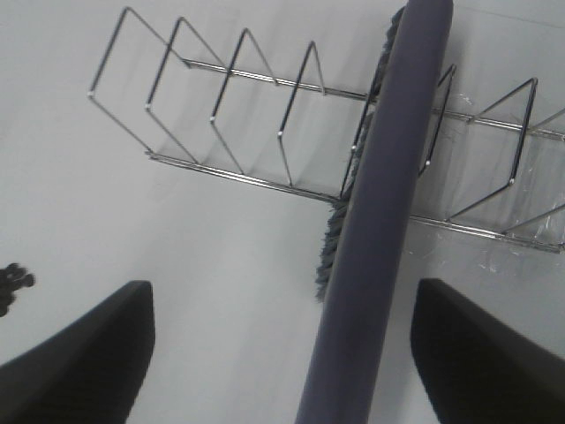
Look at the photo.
Between the spot at pixel (x=538, y=375) and the spot at pixel (x=509, y=40), the lens is nearest to the spot at pixel (x=538, y=375).
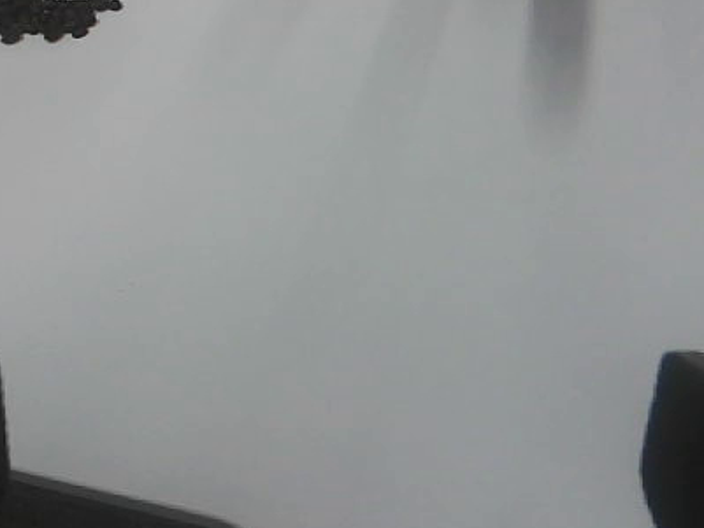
Between the spot at pixel (x=669, y=499) and the spot at pixel (x=483, y=337), the lens is nearest to the spot at pixel (x=669, y=499).
